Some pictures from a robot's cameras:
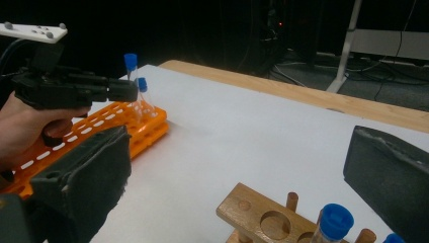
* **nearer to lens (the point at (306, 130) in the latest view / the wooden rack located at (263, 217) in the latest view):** the wooden rack located at (263, 217) in the latest view
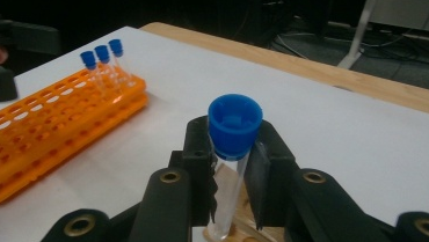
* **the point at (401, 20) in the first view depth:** 1487 millimetres
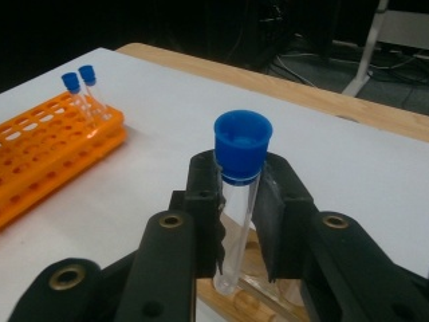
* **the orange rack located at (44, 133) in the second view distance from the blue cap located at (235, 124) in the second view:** 312 millimetres
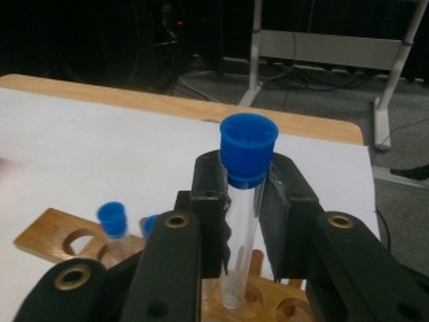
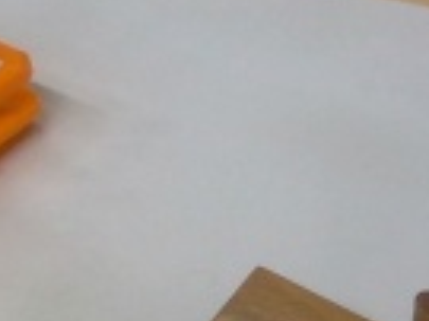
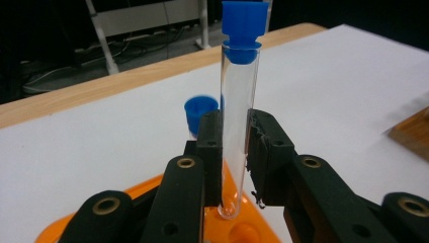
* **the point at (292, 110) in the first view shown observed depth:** 420 millimetres
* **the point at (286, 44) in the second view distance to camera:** 1891 millimetres
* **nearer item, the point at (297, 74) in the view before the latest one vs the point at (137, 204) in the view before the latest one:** the point at (137, 204) in the view before the latest one
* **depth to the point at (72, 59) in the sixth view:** 1362 millimetres
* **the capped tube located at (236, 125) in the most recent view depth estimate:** 80 millimetres
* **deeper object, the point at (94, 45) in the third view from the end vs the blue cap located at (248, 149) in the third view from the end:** the point at (94, 45) in the third view from the end
